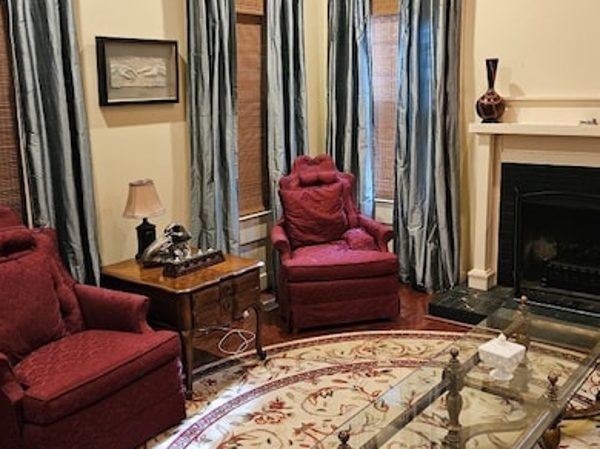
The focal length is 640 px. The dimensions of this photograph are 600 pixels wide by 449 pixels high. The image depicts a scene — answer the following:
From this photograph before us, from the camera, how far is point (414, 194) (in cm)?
461

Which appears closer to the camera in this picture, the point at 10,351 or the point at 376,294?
the point at 10,351

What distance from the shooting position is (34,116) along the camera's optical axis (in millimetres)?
3150

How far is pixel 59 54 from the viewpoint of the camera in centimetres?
322

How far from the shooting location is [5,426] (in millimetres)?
2545

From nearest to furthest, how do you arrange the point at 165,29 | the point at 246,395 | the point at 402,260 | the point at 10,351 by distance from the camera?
1. the point at 10,351
2. the point at 246,395
3. the point at 165,29
4. the point at 402,260

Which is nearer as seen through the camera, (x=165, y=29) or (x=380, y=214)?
(x=165, y=29)

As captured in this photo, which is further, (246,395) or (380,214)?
(380,214)

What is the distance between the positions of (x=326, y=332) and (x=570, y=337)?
1.52m

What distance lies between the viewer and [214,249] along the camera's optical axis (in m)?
3.94

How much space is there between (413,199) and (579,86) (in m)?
1.35

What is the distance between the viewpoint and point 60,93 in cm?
325

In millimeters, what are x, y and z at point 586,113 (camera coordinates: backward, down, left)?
(-3954, -706, -1819)

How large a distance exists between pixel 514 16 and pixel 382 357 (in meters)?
2.38

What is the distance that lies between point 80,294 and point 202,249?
1.06 meters

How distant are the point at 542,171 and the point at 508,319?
145cm

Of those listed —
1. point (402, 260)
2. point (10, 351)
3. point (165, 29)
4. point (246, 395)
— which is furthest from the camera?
point (402, 260)

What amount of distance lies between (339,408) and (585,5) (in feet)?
9.34

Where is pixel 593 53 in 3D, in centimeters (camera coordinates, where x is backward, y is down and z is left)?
(-388, -107, -184)

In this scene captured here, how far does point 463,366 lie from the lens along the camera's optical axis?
265 centimetres

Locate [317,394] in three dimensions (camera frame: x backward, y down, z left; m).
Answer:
(-3.27, 0.84, -0.09)

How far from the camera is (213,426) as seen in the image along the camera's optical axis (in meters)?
3.02

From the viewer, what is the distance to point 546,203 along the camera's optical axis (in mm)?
4222
